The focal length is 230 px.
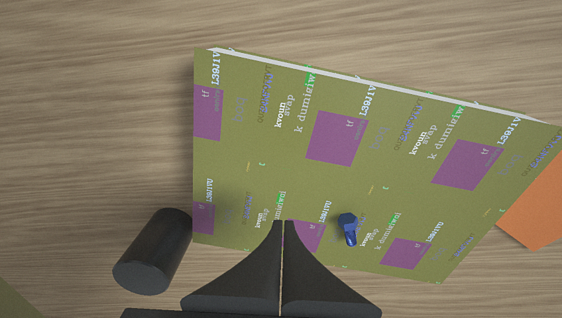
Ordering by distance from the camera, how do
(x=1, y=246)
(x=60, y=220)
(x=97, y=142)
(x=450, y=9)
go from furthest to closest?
(x=1, y=246) → (x=60, y=220) → (x=97, y=142) → (x=450, y=9)

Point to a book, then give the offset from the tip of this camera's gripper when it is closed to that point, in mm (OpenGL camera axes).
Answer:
(353, 163), offset (46, 31, -34)

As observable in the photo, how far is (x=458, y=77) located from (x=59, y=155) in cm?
31.8

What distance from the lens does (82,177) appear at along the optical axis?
20.8cm

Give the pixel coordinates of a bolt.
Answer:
(348,226)

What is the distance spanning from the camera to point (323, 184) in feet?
0.52

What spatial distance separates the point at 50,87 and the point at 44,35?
0.04 metres

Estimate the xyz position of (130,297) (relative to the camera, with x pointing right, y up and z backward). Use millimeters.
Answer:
(-198, -183, -301)

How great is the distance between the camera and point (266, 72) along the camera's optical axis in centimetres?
12.4

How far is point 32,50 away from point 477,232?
345 mm

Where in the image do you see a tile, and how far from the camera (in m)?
(537, 209), 0.198 m

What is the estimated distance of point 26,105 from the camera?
17.7 centimetres

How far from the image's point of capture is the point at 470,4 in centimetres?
13.4

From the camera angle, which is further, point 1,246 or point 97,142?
point 1,246

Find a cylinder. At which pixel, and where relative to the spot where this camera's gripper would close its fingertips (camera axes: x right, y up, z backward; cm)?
[155, 253], offset (-9.9, -3.9, -6.3)

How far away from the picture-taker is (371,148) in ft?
0.47

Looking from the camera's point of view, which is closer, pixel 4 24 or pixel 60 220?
pixel 4 24

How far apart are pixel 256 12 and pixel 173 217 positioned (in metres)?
0.18

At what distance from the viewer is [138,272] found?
174 millimetres

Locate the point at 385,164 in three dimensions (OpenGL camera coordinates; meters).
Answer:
(0.068, -0.004, -0.148)

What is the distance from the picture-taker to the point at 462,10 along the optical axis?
5.33 inches
